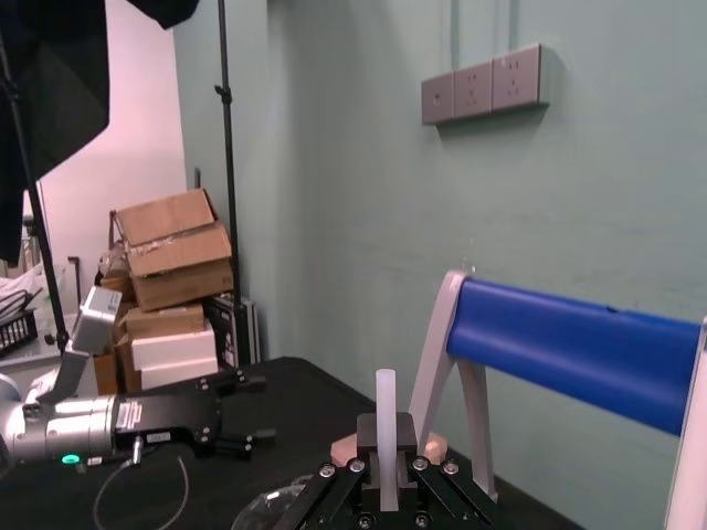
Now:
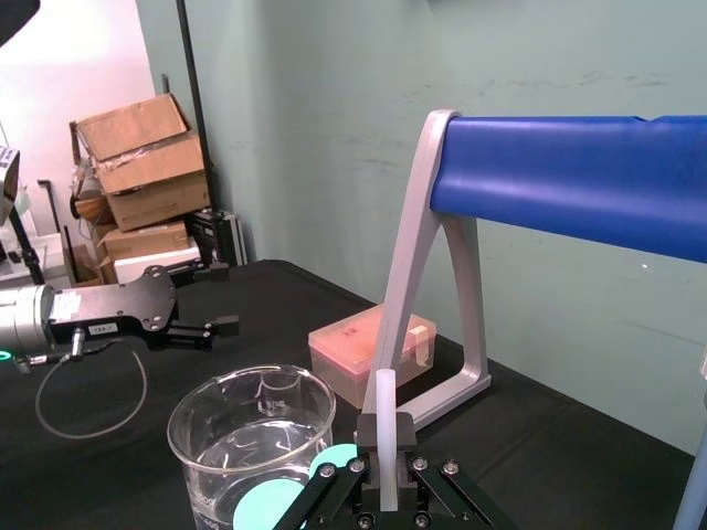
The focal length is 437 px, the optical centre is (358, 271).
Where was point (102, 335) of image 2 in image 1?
[156, 442]
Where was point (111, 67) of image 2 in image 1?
[149, 159]
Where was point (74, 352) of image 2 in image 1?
[135, 460]
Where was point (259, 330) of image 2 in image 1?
[281, 433]
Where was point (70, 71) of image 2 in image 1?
[113, 161]
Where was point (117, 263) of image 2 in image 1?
[135, 342]
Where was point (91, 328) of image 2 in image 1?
[148, 436]
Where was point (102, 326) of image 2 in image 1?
[158, 434]
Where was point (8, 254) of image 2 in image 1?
[41, 334]
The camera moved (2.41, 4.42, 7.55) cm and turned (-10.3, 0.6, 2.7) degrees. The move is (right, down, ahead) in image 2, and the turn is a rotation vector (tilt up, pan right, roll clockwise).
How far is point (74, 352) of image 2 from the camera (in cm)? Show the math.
Same point in image 1: (135, 460)
Lens distortion: small
Without the rotation = (135, 460) rotated by (10.3, -0.6, -2.7) degrees = (150, 383)
Disparity in x = 150 - 74 = 76 px
Pixels from centre = 150 - 358 = -208 px
Depth = (focal length × move right - pixels from centre × move ahead) / disparity = (437 × 2.41 - (-208) × 7.55) / 76 = (1053.17 - (-1570.4)) / 76 = 2623.57 / 76 = 34.5 cm
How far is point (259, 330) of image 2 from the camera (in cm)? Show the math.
Same point in image 1: (281, 433)
Lens distortion: small
Without the rotation = (281, 433) rotated by (10.3, -0.6, -2.7) degrees = (286, 352)
Disparity in x = 286 - 259 = 27 px
Pixels from centre = 286 - 358 = -72 px
Depth = (focal length × move right - pixels from centre × move ahead) / disparity = (437 × 2.41 - (-72) × 7.55) / 27 = (1053.17 - (-543.6)) / 27 = 1596.77 / 27 = 59.1 cm
